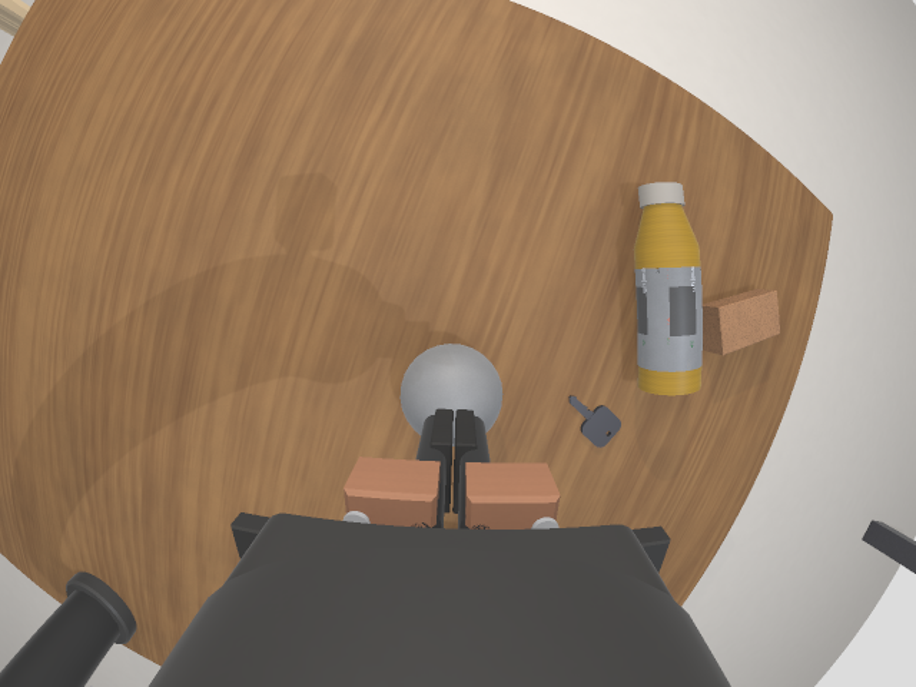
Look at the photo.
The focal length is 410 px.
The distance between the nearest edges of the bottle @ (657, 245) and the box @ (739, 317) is 20 millimetres.
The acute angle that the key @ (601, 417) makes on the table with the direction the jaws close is 40 degrees.
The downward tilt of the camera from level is 80 degrees.
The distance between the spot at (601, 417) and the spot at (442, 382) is 127 millimetres.
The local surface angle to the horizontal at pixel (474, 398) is 22 degrees.
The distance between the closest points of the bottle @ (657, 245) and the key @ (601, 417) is 25 millimetres.
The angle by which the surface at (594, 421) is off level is 2 degrees.
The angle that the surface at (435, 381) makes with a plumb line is 54 degrees.
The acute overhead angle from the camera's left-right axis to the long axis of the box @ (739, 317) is 13 degrees.
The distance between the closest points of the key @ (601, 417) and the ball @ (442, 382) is 56 millimetres.
